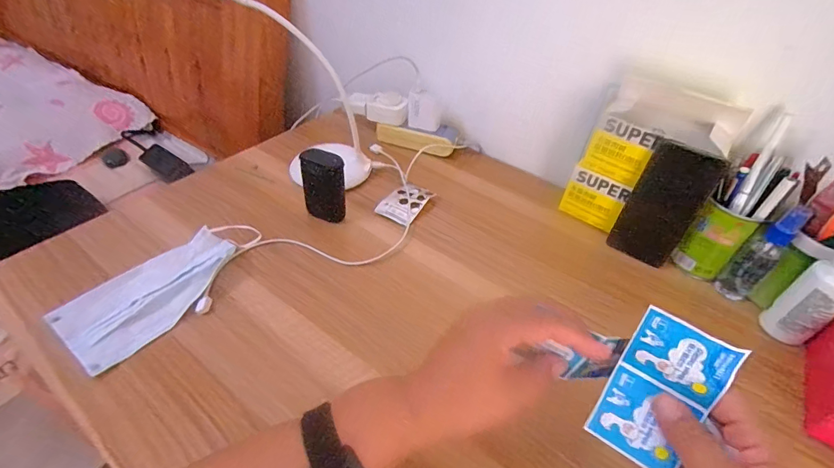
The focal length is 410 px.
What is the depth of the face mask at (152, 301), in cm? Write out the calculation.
Opposite edges: (63, 344), (237, 247)
True span ≈ 21.0 cm
Span in the image = √((237 - 63)² + (344 - 247)²) = 199 px
Distance from the camera = focal length × true span / span in the image = 410 × 21.0 / 199 = 43.3 cm
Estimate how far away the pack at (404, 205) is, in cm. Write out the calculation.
Opposite edges: (374, 211), (435, 194)
True span ≈ 8.8 cm
Span in the image = √((435 - 374)² + (211 - 194)²) = 63 px
Distance from the camera = focal length × true span / span in the image = 410 × 8.8 / 63 = 57.3 cm
